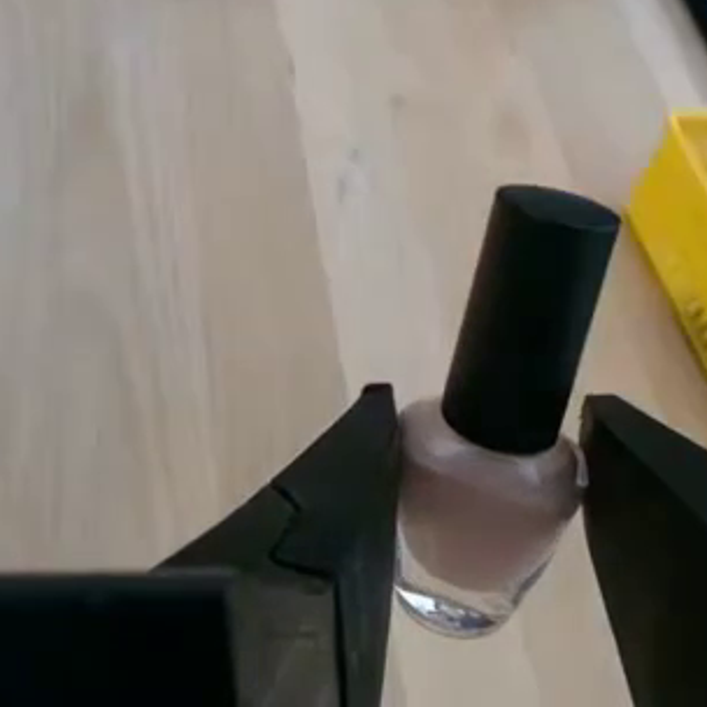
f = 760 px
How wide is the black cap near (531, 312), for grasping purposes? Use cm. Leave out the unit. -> 1.5
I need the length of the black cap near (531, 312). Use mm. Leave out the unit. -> 34
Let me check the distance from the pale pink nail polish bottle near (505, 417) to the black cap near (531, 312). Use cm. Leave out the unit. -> 1.4
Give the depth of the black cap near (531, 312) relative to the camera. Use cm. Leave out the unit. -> 8.9
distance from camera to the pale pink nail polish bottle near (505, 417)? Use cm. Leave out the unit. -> 9.4
